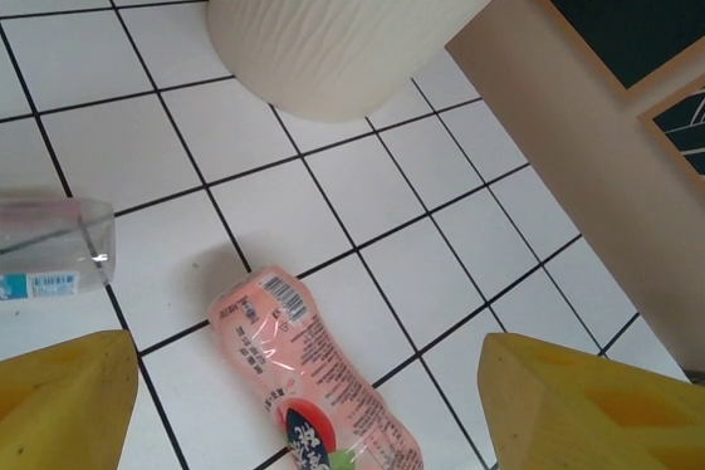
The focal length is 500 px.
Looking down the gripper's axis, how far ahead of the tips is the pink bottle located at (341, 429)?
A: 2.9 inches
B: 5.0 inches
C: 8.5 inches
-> B
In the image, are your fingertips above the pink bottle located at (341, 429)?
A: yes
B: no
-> A
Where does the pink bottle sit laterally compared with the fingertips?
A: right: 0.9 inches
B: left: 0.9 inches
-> A
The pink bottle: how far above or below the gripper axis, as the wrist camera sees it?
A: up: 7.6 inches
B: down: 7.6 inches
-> B
